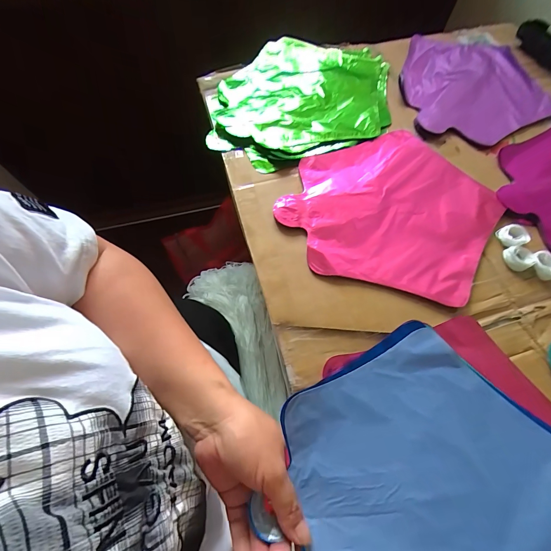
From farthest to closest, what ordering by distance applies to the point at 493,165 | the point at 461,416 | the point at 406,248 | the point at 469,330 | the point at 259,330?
the point at 259,330 → the point at 493,165 → the point at 406,248 → the point at 469,330 → the point at 461,416

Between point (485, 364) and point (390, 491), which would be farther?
point (485, 364)

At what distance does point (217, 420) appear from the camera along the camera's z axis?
23.9cm

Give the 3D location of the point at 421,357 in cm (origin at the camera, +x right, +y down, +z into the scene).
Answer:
(13.9, 7.9, 28.6)

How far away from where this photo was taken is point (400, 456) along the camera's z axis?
25.7 centimetres

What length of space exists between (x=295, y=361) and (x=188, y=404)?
105 millimetres

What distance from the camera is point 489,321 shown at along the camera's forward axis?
1.015 feet

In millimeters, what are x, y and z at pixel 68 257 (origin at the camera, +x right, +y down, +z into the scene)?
(-170, -14, 246)

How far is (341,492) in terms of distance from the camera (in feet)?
0.806

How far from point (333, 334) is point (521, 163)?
0.361m

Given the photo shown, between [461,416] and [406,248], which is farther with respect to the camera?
[406,248]

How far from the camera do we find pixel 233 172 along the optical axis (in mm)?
386

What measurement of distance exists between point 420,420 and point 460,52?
0.615 meters

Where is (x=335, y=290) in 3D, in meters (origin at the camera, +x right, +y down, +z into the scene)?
(0.064, 0.017, 0.320)

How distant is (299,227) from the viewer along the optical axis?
344 millimetres

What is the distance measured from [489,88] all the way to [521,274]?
1.070 ft

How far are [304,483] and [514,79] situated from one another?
0.658 m

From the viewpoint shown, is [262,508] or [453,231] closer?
[262,508]

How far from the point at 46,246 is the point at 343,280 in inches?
10.52

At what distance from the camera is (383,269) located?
1.068ft

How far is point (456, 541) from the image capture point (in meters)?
0.233

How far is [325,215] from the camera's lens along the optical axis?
35.1cm

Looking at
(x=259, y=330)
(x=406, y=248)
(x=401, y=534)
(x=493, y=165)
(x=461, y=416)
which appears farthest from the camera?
(x=259, y=330)
